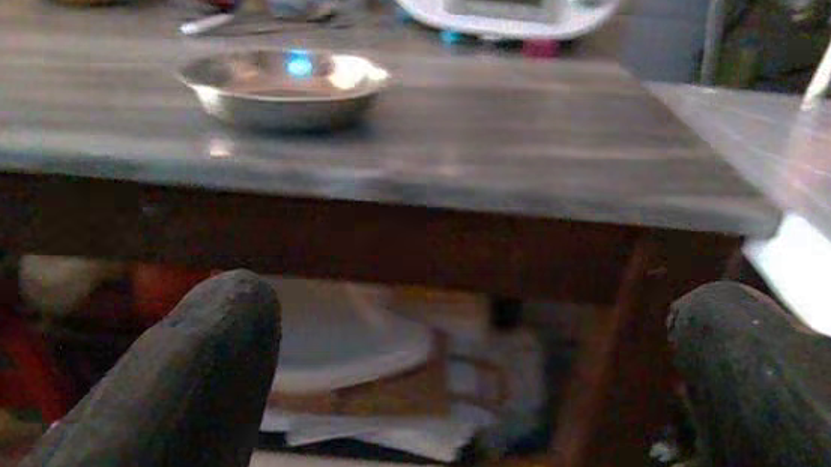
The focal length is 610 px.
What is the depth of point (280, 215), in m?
0.361
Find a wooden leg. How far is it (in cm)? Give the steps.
Position in the image: (612, 415)
Opposite edges: (561, 414), (646, 450)
Size in pixels = √((646 - 561)² + (450 - 414)²) = 92 px
True size ≈ 6.8 cm
Depth = focal length × true size / size in pixels = 610 × 6.8 / 92 = 45.1 cm
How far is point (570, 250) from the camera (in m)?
0.367
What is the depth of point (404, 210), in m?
0.356
